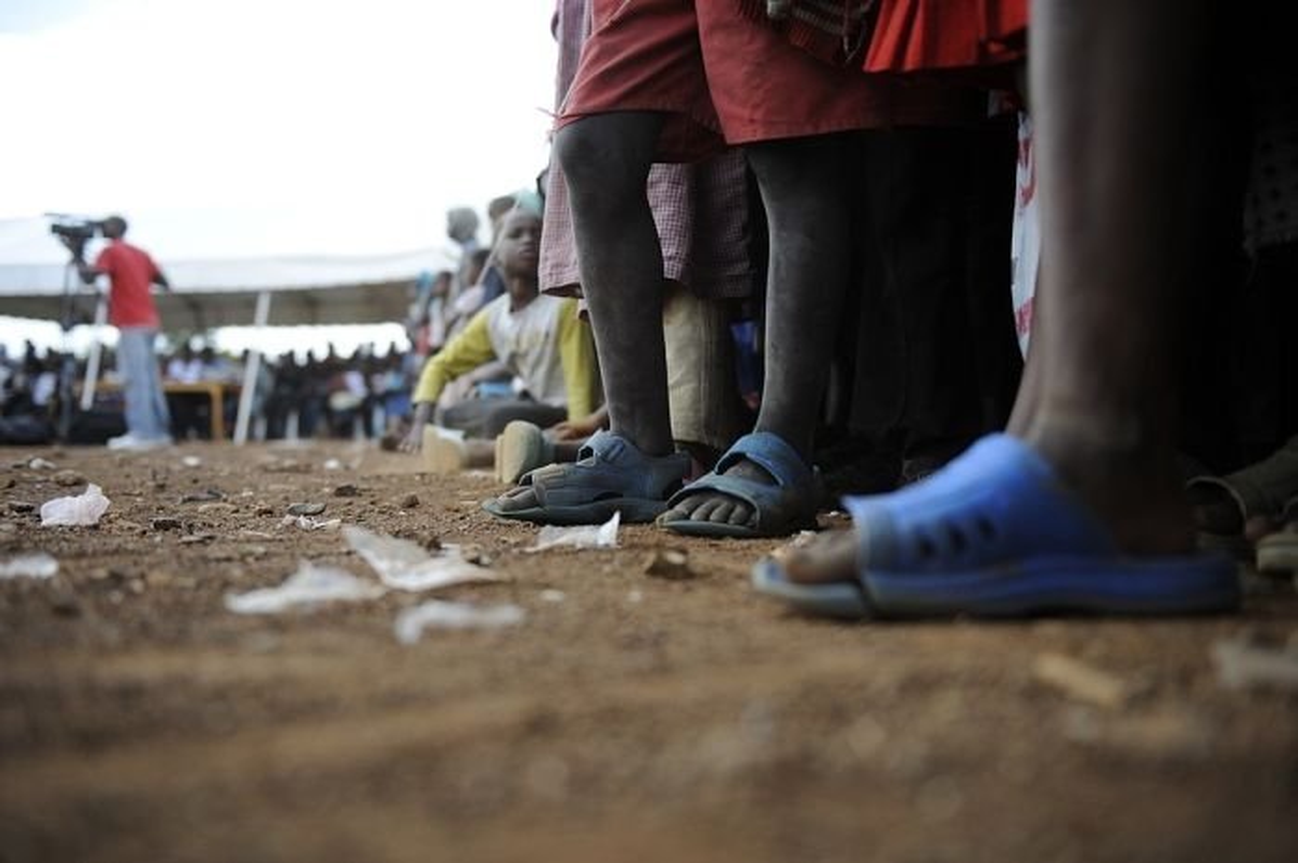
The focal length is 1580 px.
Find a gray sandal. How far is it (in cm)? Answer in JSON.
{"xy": [599, 485], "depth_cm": 155.7}
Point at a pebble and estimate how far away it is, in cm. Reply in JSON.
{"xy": [1081, 680], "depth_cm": 89.6}
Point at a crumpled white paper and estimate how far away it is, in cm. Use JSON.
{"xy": [305, 591], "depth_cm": 109.6}
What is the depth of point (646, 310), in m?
1.597
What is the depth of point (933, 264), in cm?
173.6
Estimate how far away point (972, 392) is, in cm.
175.5
